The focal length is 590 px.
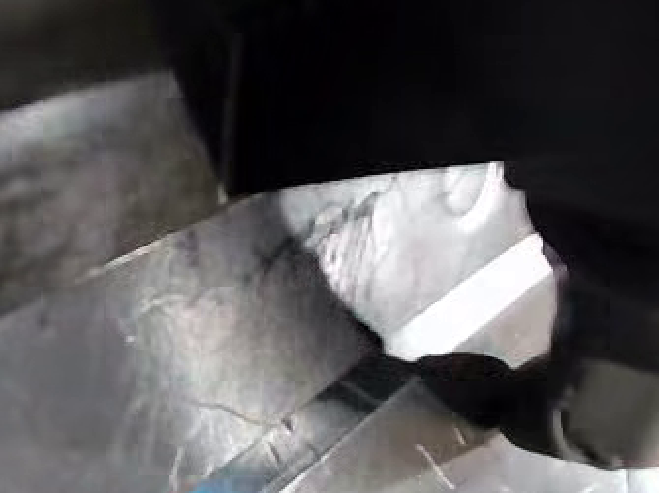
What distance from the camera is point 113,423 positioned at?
2.51 inches

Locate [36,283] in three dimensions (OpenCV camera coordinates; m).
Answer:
(-0.031, 0.004, 0.060)

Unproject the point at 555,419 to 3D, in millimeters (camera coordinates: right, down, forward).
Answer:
(28, 21, 75)

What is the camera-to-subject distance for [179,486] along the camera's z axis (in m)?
0.07

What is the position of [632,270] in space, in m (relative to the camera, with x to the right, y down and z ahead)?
(0.025, 0.002, 0.053)

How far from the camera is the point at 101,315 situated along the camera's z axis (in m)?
0.06

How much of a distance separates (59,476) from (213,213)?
3.5 cm

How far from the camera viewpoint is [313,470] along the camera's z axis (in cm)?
7.9

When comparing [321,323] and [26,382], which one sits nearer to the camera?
[26,382]

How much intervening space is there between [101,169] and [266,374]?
3.3 cm

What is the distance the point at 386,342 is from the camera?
0.10m

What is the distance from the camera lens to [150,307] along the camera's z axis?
67 mm

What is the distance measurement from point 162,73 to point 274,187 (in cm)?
1.8

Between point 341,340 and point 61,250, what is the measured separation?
0.04 metres

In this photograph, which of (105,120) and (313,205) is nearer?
(105,120)

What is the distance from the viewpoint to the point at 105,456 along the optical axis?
0.06m

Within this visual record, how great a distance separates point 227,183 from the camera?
73 mm

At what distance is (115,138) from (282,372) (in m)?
0.04

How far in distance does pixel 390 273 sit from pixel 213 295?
34 millimetres

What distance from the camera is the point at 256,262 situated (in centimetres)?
7.6

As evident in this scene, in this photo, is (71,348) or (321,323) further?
(321,323)
